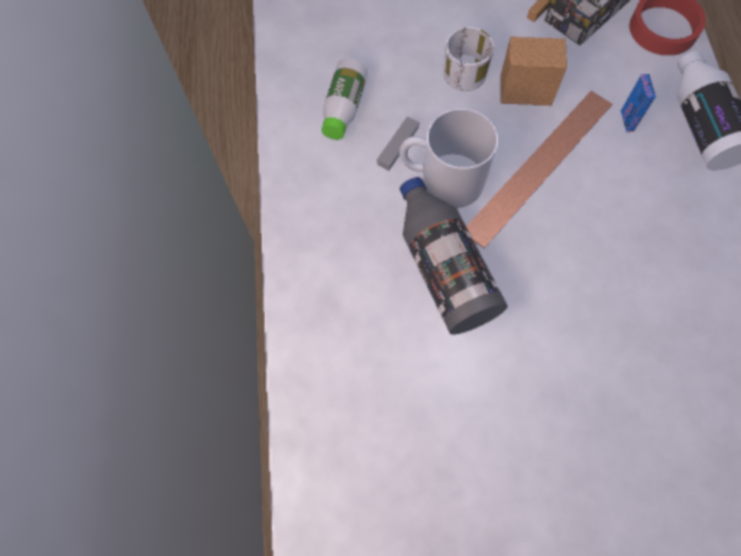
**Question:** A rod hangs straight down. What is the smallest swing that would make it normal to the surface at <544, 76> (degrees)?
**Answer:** Roughly 90°

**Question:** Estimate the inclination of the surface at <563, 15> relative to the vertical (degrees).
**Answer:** Roughly 1°

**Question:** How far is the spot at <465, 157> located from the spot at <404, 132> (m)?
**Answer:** Roughly 0.08 metres

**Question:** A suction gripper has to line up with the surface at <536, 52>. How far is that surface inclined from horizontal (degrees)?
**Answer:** Roughly 0°

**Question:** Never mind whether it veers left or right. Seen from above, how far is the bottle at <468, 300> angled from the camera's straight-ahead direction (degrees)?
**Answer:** Roughly 19°

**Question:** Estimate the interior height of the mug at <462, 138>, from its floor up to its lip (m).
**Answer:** Roughly 0.09 metres

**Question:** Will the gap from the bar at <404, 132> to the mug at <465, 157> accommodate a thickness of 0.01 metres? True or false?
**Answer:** True

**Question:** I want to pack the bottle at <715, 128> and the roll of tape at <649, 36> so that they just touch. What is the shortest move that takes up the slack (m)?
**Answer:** Roughly 0.03 metres

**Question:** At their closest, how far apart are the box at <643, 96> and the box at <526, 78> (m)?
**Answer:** Roughly 0.09 metres

